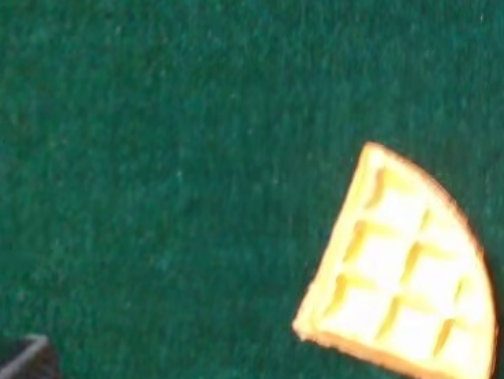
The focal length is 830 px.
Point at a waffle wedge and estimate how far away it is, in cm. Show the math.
Location: (403, 281)
Edge pixels: (387, 369), (454, 201)
Apparent span = sqrt((454 - 387)**2 + (369 - 201)**2) = 181 px
Physical span ~ 7.5 cm
Depth = focal length * physical span / apparent span = 830 * 7.5 / 181 = 34.4 cm
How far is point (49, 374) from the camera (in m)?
0.119
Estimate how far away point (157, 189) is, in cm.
36.3
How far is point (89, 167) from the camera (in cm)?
36.3
